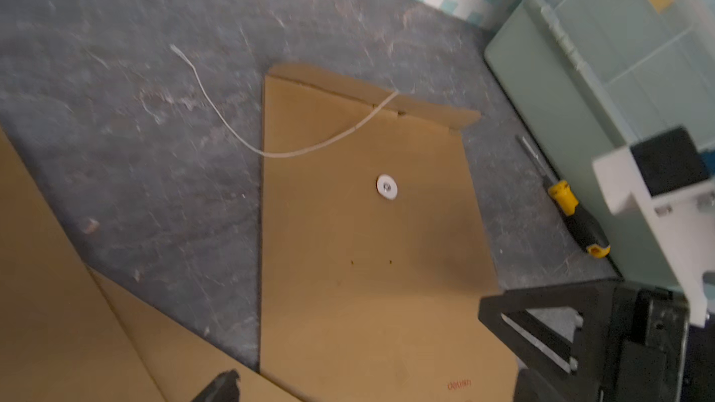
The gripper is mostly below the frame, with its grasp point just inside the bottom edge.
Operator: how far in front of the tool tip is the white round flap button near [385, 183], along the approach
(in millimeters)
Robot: 245 mm
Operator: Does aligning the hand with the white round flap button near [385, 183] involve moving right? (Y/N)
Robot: Y
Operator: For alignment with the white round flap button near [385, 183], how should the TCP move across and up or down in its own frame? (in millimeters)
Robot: right 11 mm, down 47 mm
